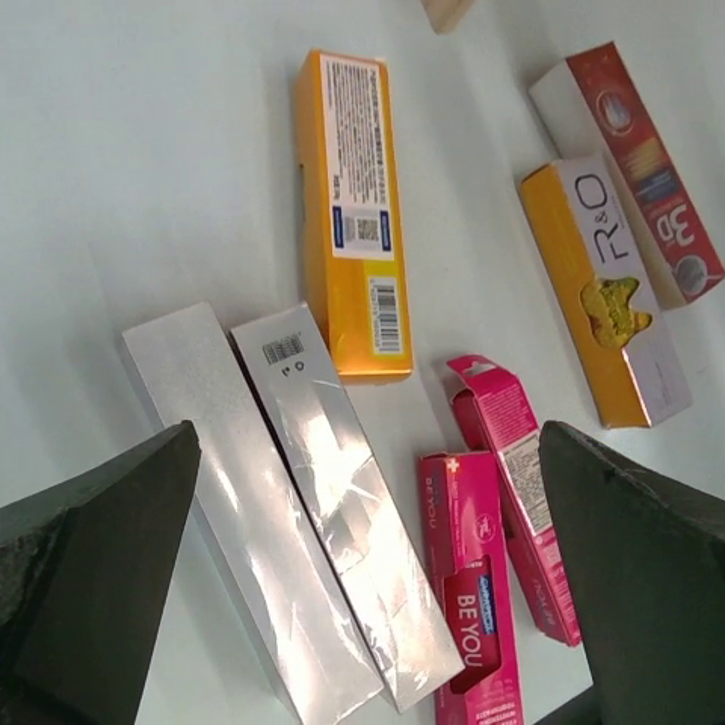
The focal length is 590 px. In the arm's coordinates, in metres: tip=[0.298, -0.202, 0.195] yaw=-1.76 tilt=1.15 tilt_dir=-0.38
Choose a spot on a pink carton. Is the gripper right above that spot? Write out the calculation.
Pink carton: at (494, 414)
Going straight down, the gripper lands at: (259, 465)
Offset right in the picture ~ 0.140 m
Offset up in the picture ~ 0.034 m
Picture right, in the arm's axes = (cos(yaw), sin(yaw)) = (cos(-1.76), sin(-1.76)) = (-0.188, -0.982)
Picture up, in the arm's axes = (-sin(yaw), cos(yaw)) = (0.982, -0.188)
Move = offset right * picture right + offset up * picture up = 0.140 * (-0.188, -0.982) + 0.034 * (0.982, -0.188) = (0.007, -0.144) m
Goal = tip + move = (0.298, -0.202) + (0.007, -0.144) = (0.305, -0.346) m
Distance to move = sqrt(0.007**2 + (-0.144)**2) = 0.144 m
Lined up (within 0.02 m)? 0.144 >= 0.02, so no
